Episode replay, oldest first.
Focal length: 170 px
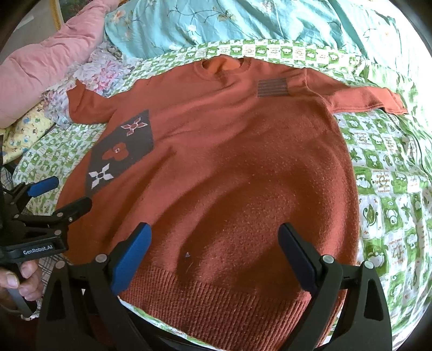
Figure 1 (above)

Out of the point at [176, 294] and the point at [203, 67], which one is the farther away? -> the point at [203, 67]
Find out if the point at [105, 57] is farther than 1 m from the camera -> no
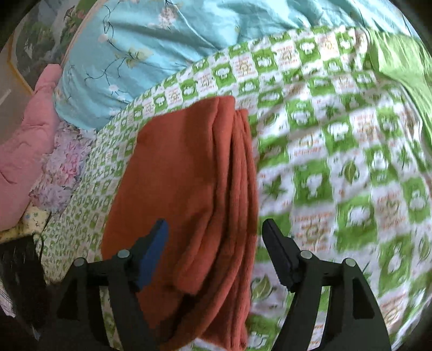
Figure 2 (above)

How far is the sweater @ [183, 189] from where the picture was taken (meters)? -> about 0.170 m
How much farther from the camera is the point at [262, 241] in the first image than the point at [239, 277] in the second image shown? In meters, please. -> 0.025 m
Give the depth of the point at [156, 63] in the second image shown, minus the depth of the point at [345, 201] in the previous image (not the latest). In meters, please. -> 0.177 m
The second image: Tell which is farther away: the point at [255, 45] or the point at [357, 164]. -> the point at [255, 45]
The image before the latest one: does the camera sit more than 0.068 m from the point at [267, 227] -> yes
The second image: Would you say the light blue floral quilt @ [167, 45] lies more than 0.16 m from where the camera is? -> yes
